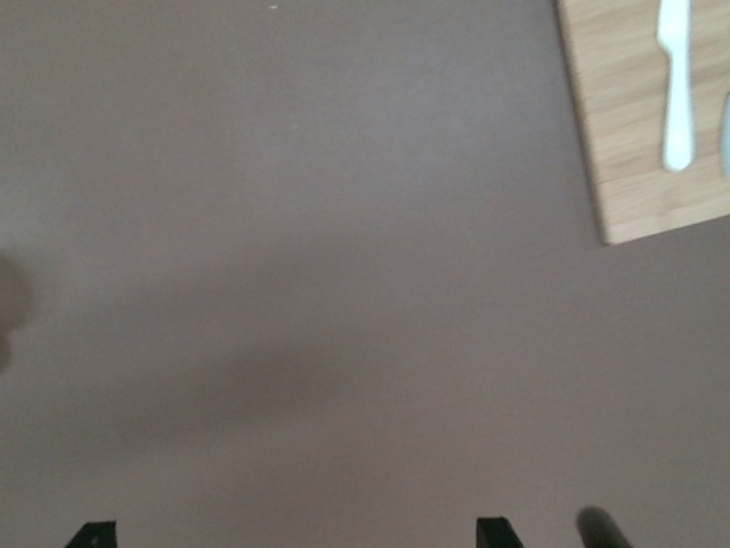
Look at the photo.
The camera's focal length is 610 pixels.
In this image, the depth of point x=51, y=402 is roughly fifty-six centimetres.
The distance between the lens and point x=512, y=22 is fifty-two centimetres.
As the crow flies, point x=699, y=140 to point x=3, y=232 is sixty-one centimetres.
As far as I can tell, point x=3, y=232 is fifty-four centimetres from the camera.
